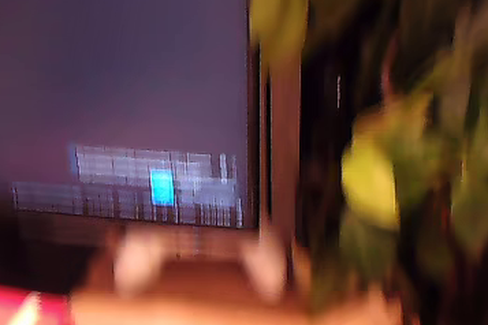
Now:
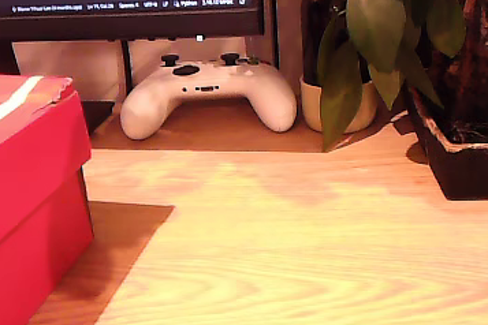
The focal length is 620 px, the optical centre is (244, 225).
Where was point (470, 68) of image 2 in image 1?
[456, 276]
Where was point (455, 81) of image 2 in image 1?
[443, 284]
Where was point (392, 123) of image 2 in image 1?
[380, 293]
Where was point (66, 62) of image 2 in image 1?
hidden
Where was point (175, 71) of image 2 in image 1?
hidden
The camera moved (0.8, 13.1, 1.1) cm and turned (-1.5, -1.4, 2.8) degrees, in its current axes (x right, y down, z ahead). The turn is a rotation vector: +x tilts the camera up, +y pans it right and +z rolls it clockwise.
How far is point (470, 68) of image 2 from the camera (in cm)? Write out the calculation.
In image 1: (456, 276)
Lens distortion: small
Without the rotation = (456, 276) rotated by (1.5, 1.4, -2.8) degrees = (475, 249)
Parallax in y = 249 - 68 = 181 px
Pixels from centre = 249 - 225 = 24 px
Depth = (focal length · move down - pixels from centre · move ahead) / parallax = (620 · 13.1 - 24 · 1.1) / 181 = (8122 - 26.4) / 181 = 8095.6 / 181 = 44.7 cm
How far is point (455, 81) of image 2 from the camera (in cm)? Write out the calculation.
In image 1: (443, 284)
Lens distortion: small
Without the rotation = (443, 284) rotated by (1.5, 1.4, -2.8) degrees = (462, 258)
Parallax in y = 258 - 81 = 177 px
Pixels from centre = 258 - 225 = 33 px
Depth = (focal length · move down - pixels from centre · move ahead) / parallax = (620 · 13.1 - 33 · 1.1) / 177 = (8122 - 36.3) / 177 = 8085.7 / 177 = 45.7 cm
